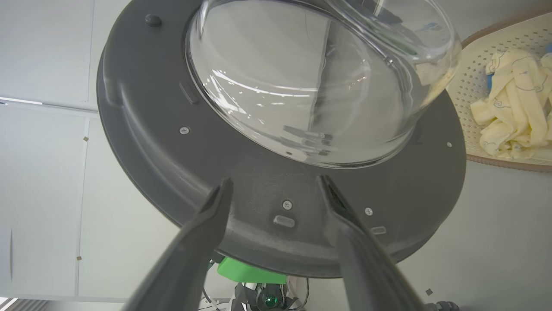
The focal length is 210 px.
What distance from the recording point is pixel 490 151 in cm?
40.1

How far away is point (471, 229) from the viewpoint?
0.459 meters

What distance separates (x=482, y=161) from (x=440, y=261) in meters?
0.273

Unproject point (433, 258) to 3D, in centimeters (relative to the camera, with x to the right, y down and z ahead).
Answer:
(40.2, 26.0, 52.3)

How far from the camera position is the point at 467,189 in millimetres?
485

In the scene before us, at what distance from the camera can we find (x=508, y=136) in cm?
37.4

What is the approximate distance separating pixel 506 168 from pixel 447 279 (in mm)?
291

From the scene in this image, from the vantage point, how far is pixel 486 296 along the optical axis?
401 millimetres

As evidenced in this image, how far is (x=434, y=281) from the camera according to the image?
1.666 ft

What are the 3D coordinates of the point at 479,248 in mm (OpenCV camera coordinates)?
(440, 199, 436)

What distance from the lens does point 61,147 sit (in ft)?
3.273

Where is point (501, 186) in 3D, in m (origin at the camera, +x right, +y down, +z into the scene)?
(0.473, 0.066, 0.422)

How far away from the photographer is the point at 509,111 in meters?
0.370

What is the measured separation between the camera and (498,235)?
409mm
